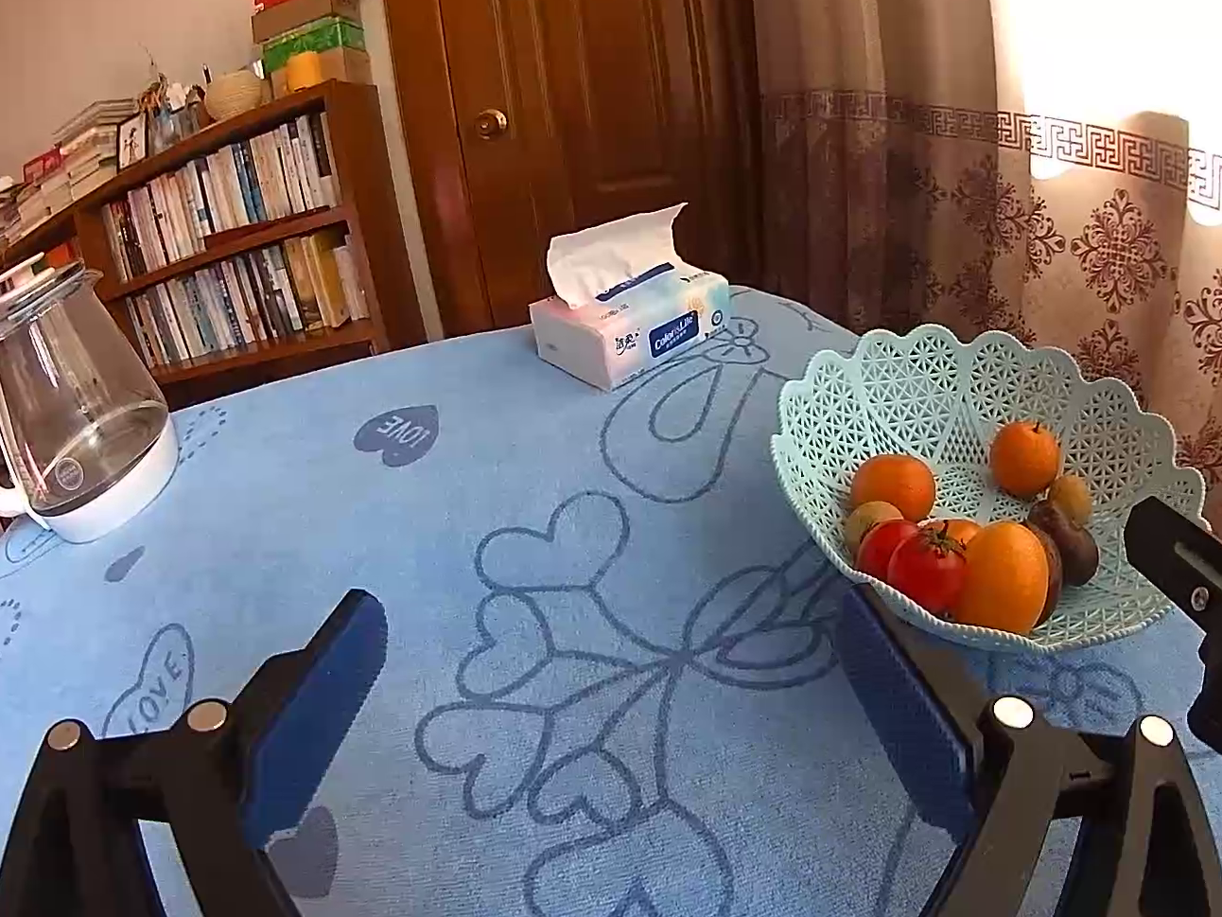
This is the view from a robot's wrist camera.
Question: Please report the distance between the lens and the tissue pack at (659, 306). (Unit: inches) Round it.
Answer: 16 inches

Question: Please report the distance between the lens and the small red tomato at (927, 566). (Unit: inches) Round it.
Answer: 7 inches

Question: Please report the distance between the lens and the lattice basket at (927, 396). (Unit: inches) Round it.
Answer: 12 inches

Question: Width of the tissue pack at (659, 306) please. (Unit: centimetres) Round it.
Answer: 13 centimetres

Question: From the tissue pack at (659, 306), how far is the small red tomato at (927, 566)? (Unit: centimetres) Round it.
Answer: 28 centimetres

